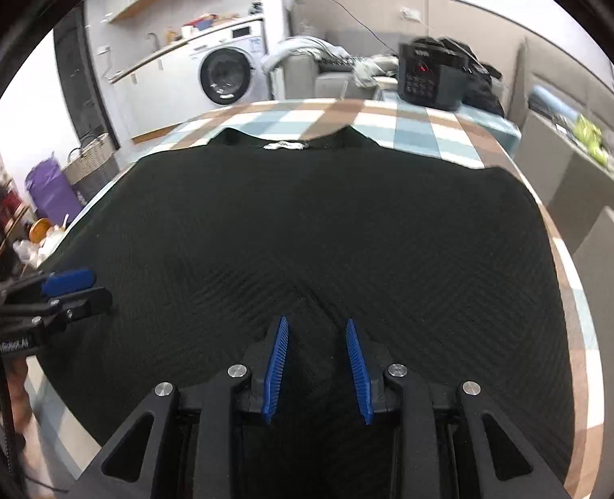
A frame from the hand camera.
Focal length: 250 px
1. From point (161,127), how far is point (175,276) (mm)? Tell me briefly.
The real-world distance between point (161,127) and point (175,276) is approximately 2675 mm.
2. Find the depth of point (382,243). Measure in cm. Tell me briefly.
The distance from the camera to point (382,243) is 16.0 cm.
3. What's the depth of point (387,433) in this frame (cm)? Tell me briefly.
The camera is separated from point (387,433) by 8.7 cm.
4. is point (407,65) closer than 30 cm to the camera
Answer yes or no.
No
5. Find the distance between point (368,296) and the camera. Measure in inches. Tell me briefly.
Point (368,296) is at a depth of 5.3 in.
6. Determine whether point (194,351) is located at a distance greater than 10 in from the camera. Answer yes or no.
No
